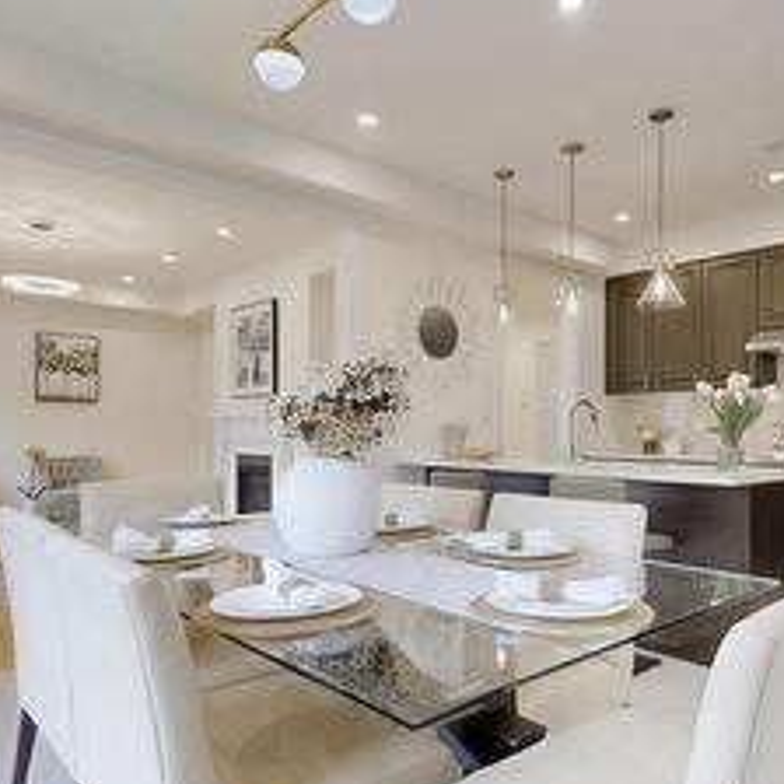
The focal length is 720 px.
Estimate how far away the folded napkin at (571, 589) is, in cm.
149.0
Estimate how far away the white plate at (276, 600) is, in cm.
144.0
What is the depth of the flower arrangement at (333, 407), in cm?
189.5
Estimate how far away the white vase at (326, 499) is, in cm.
196.5
